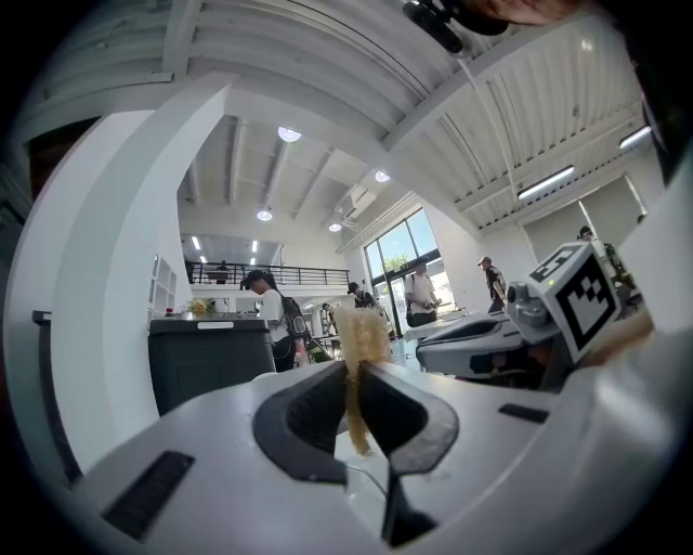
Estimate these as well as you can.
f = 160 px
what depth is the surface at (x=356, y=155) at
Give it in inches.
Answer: It's 51.0 inches away.
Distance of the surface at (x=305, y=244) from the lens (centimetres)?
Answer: It's 717.8 centimetres away.
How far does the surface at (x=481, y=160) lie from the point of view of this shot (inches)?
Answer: About 59.7 inches.
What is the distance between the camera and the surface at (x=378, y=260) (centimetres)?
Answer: It's roughly 691.6 centimetres from the lens.
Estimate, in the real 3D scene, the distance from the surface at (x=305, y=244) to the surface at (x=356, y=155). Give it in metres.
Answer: That's roughly 6.225 metres.
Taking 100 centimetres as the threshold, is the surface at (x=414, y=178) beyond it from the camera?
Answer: Yes
